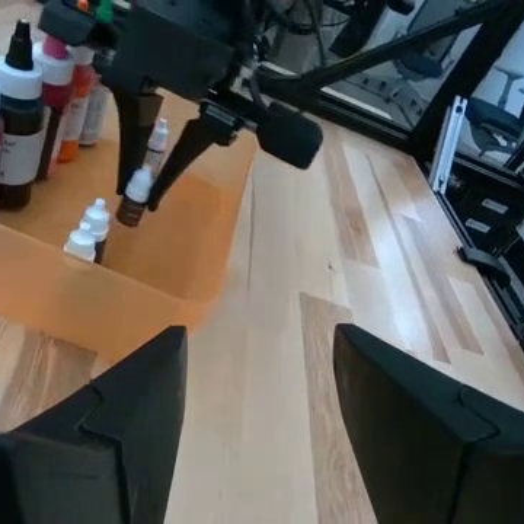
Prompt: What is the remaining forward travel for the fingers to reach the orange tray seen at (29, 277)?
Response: Approx. 0.123 metres.

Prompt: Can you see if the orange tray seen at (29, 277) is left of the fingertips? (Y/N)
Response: Y.

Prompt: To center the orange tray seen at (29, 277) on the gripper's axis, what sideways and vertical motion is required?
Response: 0.107 metres to the left, 0.030 metres down.

